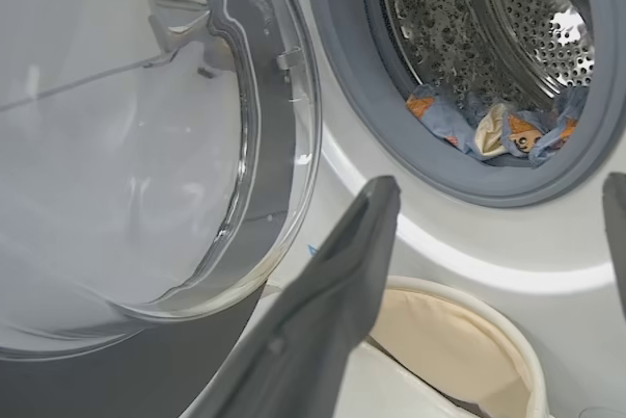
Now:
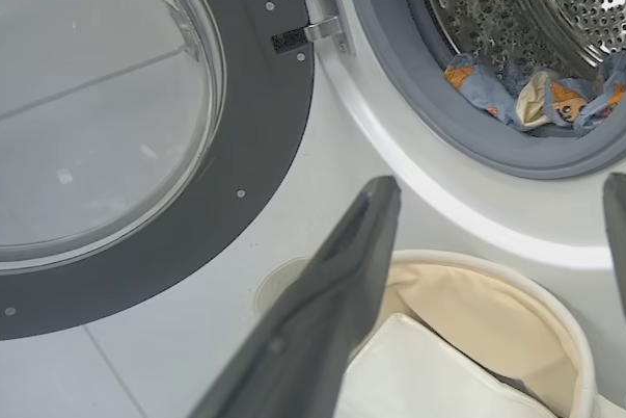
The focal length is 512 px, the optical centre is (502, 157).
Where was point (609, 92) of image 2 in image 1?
[562, 125]
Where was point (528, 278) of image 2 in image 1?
[485, 302]
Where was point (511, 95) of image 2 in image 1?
[470, 125]
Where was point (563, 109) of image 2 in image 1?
[519, 140]
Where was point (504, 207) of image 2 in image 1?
[461, 233]
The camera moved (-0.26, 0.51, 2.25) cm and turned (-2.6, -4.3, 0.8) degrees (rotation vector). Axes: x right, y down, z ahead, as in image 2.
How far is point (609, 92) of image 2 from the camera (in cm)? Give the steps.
In image 1: (562, 125)
Lens distortion: small
Without the rotation = (562, 125) rotated by (2.6, 4.3, -0.8) degrees = (601, 100)
Disparity in x = 601 − 609 = -8 px, too small to triangulate
Depth ≈ 43.8 cm
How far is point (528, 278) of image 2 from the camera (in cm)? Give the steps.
In image 1: (485, 302)
Lens distortion: small
Without the rotation = (485, 302) rotated by (2.6, 4.3, -0.8) degrees = (525, 277)
Disparity in x = 525 − 528 = -3 px, too small to triangulate
Depth ≈ 49.8 cm
